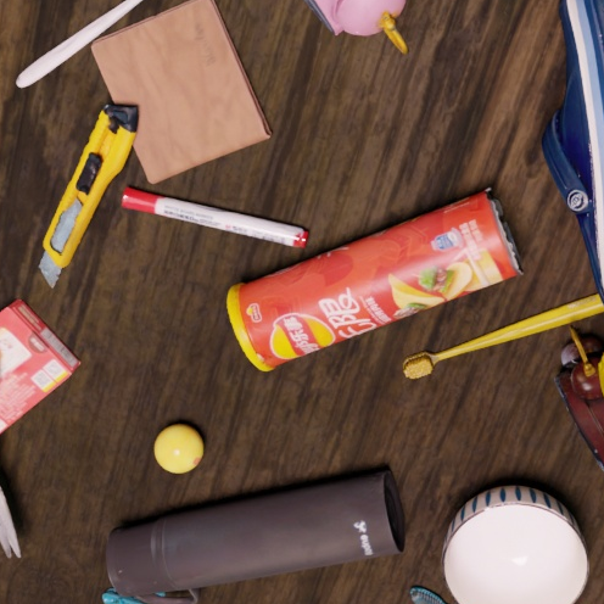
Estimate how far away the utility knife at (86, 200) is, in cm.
85.8
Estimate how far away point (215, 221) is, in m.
0.856
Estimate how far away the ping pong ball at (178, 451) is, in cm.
92.0
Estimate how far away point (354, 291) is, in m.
0.806
